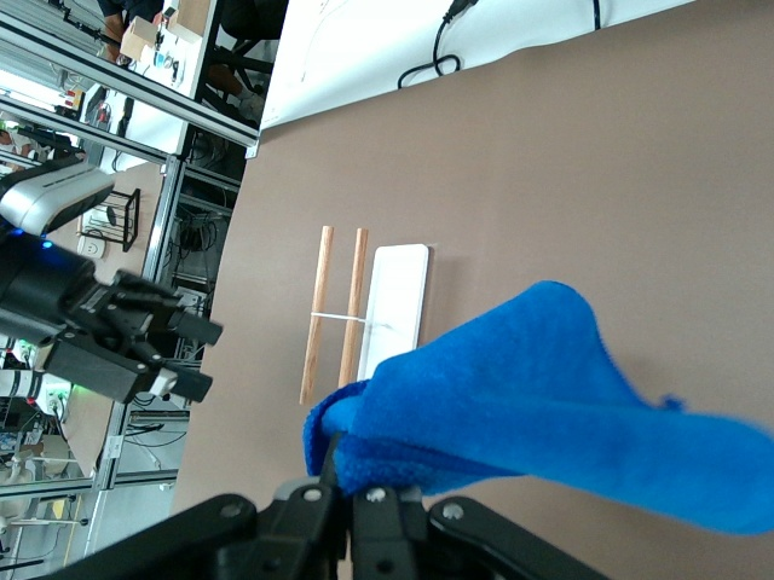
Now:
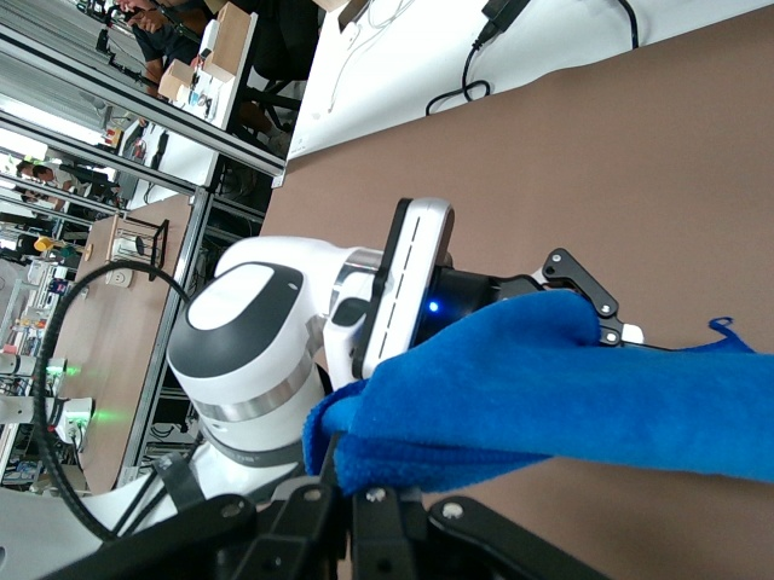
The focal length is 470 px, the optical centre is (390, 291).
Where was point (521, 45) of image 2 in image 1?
[491, 20]
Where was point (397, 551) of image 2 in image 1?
on the gripper
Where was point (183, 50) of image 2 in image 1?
[143, 5]
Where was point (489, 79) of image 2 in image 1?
[459, 53]
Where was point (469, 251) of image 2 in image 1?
[440, 227]
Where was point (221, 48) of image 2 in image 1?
[186, 8]
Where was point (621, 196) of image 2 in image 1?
[581, 176]
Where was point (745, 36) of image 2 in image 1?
[697, 24]
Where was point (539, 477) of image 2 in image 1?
hidden
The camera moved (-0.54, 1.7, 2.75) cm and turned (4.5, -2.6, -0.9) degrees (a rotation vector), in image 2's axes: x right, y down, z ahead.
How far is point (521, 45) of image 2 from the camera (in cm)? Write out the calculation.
In image 1: (491, 20)
Lens distortion: small
Corrected for the turn = (491, 20) rotated by (-4.5, 2.6, 0.9) degrees = (513, 66)
Disparity in y = 66 - 45 = 21 px
Pixels from centre = 66 - 291 = -225 px
Depth = (focal length * move down - pixels from centre * move ahead) / disparity = (470 * 1.7 - (-225) * 2.75) / 21 = (799 - (-618.75)) / 21 = 1417.75 / 21 = 67.5 cm
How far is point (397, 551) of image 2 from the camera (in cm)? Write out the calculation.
In image 1: it moves with the camera, so can't triangulate
Depth by eye ~ 9.0 cm
